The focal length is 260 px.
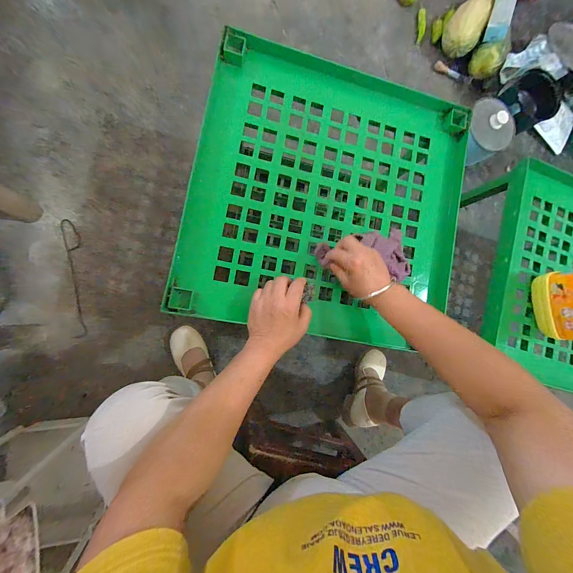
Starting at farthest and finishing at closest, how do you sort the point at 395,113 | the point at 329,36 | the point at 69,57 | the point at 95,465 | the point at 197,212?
the point at 329,36 > the point at 69,57 > the point at 395,113 > the point at 197,212 > the point at 95,465

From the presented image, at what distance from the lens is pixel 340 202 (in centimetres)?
49.3

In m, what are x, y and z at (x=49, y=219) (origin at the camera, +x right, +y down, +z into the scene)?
(-0.665, -0.187, 0.724)

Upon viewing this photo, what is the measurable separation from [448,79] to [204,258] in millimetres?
1153

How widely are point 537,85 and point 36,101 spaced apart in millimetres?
1559

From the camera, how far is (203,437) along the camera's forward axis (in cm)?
30.5

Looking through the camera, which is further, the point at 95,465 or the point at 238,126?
the point at 238,126

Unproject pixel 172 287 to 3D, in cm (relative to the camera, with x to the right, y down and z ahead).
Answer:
(-18.3, 0.2, 41.4)

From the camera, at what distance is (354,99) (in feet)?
1.673

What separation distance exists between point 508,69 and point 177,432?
56.18 inches

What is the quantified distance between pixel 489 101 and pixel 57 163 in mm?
1301

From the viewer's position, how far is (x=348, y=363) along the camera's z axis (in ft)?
2.679

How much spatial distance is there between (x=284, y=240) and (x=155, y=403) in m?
0.320

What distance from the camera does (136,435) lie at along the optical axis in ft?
1.020

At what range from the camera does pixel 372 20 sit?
3.008 ft

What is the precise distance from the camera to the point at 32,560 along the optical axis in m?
0.453

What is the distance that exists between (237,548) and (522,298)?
2.402 feet

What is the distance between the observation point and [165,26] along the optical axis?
0.813 meters

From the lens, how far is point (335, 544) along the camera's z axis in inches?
8.82

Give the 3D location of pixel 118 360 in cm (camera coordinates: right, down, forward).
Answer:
(-49.6, 21.9, 76.3)

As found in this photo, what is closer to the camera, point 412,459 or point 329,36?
point 412,459

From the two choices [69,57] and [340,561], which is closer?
[340,561]

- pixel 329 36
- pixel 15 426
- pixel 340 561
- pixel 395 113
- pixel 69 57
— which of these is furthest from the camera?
pixel 329 36
